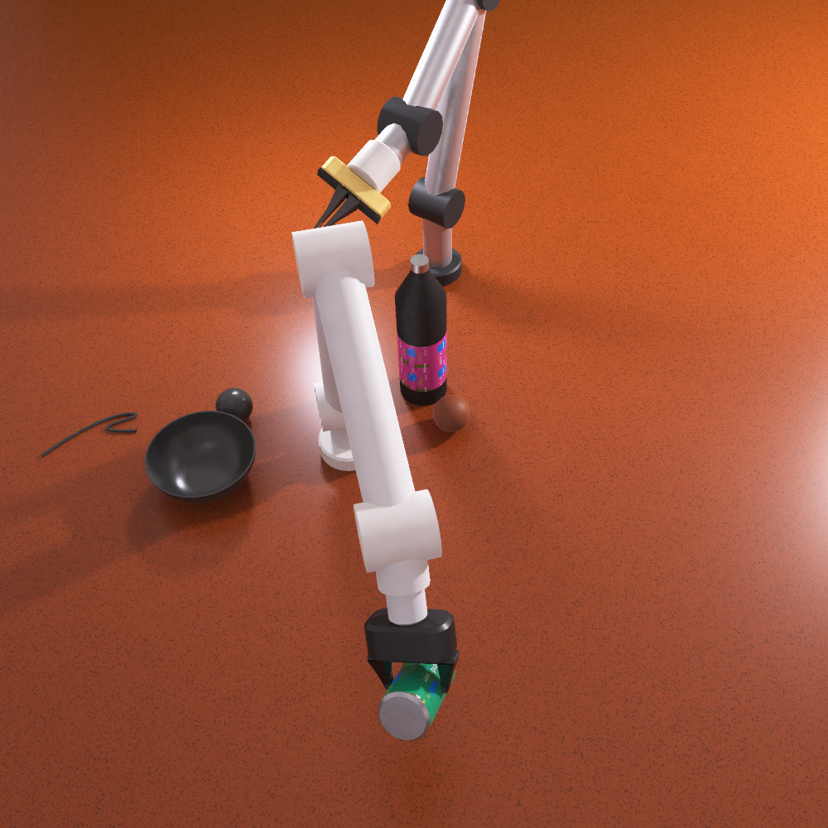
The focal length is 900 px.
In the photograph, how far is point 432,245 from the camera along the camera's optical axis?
72.20 inches

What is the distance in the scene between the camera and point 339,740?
4.180 ft

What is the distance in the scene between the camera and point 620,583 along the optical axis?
142.4 centimetres

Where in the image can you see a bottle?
(421, 334)

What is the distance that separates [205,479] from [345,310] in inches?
23.76

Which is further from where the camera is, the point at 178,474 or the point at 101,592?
the point at 178,474

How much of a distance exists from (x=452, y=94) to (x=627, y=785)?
117.9 centimetres

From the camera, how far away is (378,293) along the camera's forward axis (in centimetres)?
188.3

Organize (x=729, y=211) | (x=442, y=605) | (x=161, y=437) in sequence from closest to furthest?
1. (x=442, y=605)
2. (x=161, y=437)
3. (x=729, y=211)

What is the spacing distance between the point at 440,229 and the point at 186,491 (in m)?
0.71

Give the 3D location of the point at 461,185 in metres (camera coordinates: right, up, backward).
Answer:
(0.112, 0.535, -2.119)

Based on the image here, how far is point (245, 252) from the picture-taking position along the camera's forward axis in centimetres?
198.2

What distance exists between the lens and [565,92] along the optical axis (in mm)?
2374

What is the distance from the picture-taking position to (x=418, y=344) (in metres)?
1.55

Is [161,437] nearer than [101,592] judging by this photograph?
No

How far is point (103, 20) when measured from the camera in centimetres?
271.4

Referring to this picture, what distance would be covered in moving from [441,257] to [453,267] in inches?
1.46

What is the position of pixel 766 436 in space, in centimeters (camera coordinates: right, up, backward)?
(62.7, -4.1, -160.6)
